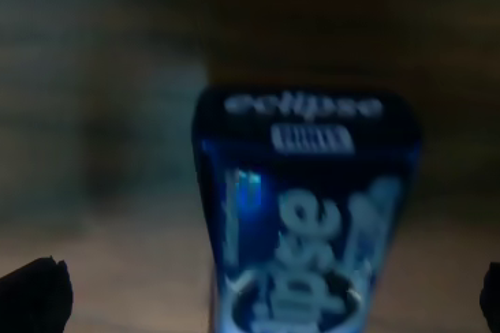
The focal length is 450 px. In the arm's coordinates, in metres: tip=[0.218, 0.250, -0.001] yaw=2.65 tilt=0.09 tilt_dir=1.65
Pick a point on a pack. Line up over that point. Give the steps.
Pack: pixel (303, 238)
Spot straight below the gripper: (281, 264)
Offset right in the image ≈ 0.003 m
Offset up in the image ≈ 0.019 m
Image right, in the arm's axes = (cos(yaw), sin(yaw)) = (cos(2.65), sin(2.65)) = (-0.882, 0.472)
Image up, in the arm's axes = (-sin(yaw), cos(yaw)) = (-0.472, -0.882)
Move = offset right × image right + offset up × image up = 0.003 × (-0.882, 0.472) + 0.019 × (-0.472, -0.882) = (-0.012, -0.015) m
Goal = tip + move = (0.218, 0.250) + (-0.012, -0.015) = (0.206, 0.235) m
Length of the move = √((-0.012)² + (-0.015)²) = 0.019 m
Lined up before moving (within 0.02 m)? 0.019 < 0.02, so yes
